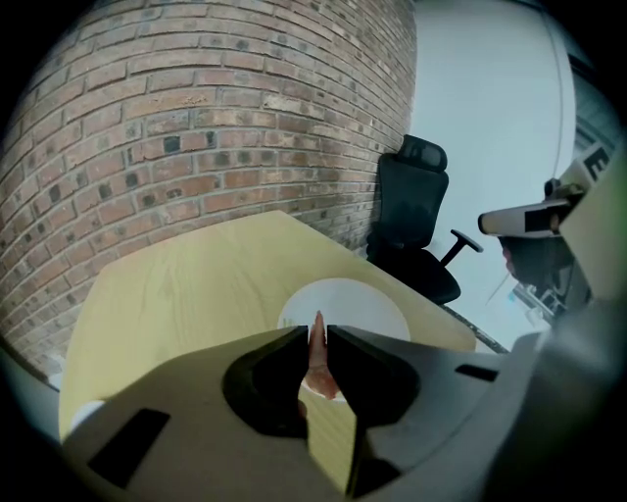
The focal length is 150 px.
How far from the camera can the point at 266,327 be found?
0.161 metres

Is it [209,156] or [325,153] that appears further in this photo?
[325,153]

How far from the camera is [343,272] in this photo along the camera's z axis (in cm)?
25.4

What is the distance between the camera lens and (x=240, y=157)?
1.172ft

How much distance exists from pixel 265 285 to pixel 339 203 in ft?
2.046

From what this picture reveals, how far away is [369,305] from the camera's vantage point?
18.6 cm

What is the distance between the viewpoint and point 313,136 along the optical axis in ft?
1.513

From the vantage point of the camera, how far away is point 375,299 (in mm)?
192

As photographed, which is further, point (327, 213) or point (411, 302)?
point (327, 213)

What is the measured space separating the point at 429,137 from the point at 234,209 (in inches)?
50.83

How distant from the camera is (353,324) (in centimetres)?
16.5

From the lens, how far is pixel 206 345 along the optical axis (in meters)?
0.130

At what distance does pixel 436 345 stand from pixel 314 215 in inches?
24.28

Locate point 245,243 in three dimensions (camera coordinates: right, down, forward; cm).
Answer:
(-15.9, -2.0, 31.5)

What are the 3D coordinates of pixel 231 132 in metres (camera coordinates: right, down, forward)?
(-0.230, -0.327, 0.306)

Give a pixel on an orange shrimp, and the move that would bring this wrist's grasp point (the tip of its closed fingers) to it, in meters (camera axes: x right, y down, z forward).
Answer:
[317,355], offset (-0.006, 0.025, -0.011)

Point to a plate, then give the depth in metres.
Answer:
[361, 301], 0.191 metres

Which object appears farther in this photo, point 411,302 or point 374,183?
point 374,183

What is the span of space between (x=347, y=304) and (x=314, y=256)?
0.409 ft
